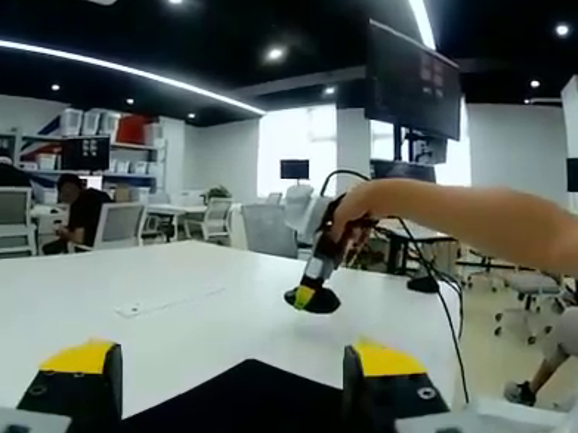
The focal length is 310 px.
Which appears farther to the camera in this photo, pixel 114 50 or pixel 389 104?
pixel 114 50

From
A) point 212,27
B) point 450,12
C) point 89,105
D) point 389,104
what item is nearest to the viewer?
point 389,104

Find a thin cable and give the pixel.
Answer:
[447,319]

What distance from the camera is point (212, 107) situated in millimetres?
5879

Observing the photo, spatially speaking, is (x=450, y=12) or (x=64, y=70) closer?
(x=450, y=12)

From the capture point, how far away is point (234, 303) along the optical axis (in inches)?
27.05

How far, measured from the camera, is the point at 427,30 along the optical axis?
2251mm

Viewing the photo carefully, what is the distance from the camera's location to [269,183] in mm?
6197

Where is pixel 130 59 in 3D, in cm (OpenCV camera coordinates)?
(-215.8, -222.4, 356.8)

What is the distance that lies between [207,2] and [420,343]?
10.621 ft

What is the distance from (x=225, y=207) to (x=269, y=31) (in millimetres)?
2380

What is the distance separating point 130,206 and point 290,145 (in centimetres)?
434.0

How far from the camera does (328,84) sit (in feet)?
16.105

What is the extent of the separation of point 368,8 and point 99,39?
3166mm

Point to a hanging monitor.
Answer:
(413, 79)

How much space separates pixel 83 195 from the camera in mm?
1928

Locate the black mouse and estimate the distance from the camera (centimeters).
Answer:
(312, 300), 56.8 centimeters

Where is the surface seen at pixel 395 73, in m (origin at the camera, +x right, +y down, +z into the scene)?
(0.390, -0.484, 0.962)

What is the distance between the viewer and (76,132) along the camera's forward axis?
3.990m

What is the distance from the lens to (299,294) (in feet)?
1.888
